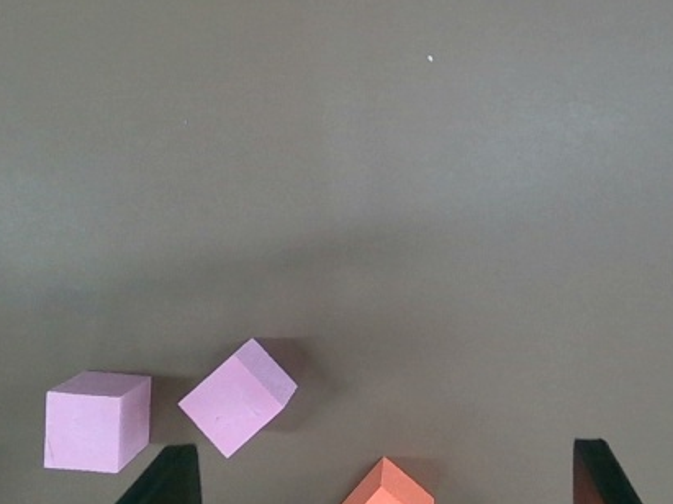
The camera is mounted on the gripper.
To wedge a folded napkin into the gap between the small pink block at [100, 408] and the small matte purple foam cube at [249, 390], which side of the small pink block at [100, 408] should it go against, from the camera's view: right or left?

right

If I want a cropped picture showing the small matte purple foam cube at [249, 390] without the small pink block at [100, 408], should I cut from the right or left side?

left

